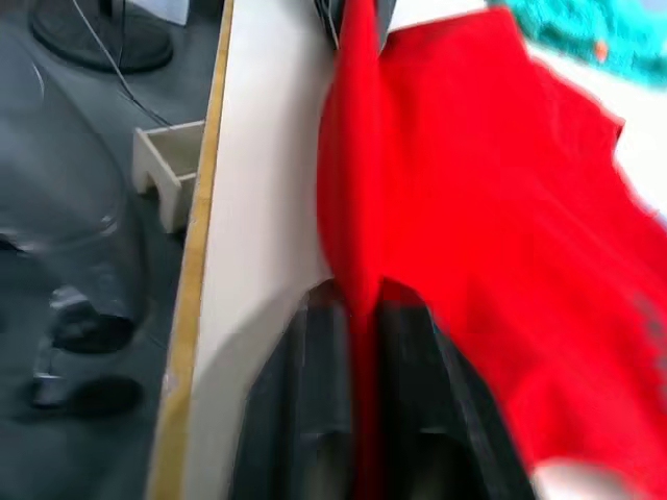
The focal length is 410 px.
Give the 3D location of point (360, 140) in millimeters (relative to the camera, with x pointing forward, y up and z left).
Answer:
(115, 30, -8)

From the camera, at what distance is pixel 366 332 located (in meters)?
0.08

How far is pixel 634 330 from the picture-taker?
0.446 feet

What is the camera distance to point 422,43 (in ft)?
0.64

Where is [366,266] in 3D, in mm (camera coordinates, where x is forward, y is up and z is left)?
(90, -4, -7)

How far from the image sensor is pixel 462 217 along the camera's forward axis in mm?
133

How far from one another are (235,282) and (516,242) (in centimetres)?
9.3

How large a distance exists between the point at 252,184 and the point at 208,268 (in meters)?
0.03

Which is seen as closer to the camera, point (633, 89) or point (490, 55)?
point (490, 55)

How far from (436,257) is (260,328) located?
5.5 centimetres

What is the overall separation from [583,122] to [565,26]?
186mm

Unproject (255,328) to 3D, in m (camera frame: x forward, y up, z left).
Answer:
(0.099, -0.020, 0.019)

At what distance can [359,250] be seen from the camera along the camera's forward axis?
9.4 centimetres

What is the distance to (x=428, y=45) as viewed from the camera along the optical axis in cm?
19.1

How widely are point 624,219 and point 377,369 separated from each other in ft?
0.57

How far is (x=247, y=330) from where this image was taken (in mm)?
98

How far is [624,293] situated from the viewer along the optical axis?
14.8 centimetres

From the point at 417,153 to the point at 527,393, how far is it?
8.2cm

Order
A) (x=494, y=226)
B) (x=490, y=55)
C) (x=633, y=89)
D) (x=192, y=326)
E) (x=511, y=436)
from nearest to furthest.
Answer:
1. (x=511, y=436)
2. (x=192, y=326)
3. (x=494, y=226)
4. (x=490, y=55)
5. (x=633, y=89)

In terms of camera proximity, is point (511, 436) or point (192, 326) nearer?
point (511, 436)

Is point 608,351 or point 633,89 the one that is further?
point 633,89

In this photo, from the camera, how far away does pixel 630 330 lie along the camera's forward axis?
0.444ft

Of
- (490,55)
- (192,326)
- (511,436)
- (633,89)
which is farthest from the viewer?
(633,89)
